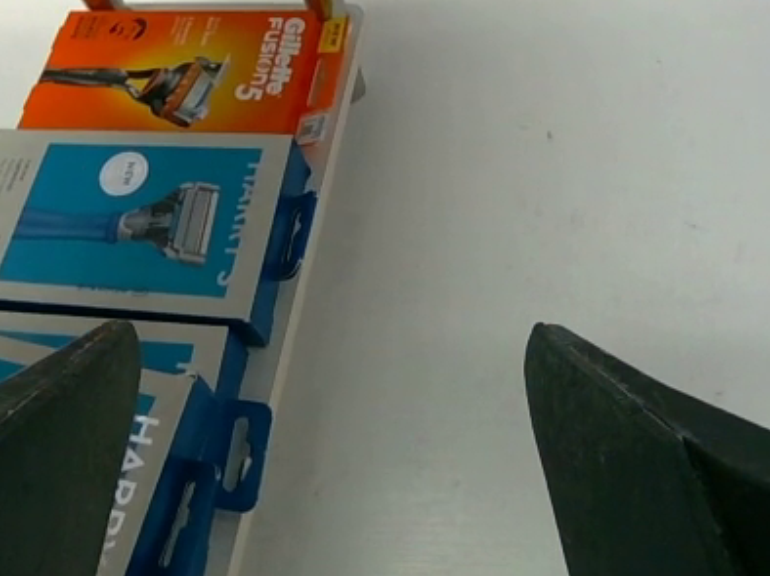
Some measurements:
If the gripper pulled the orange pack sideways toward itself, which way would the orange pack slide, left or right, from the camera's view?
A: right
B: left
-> A: right
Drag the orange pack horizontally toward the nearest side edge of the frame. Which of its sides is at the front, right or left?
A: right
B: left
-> B: left
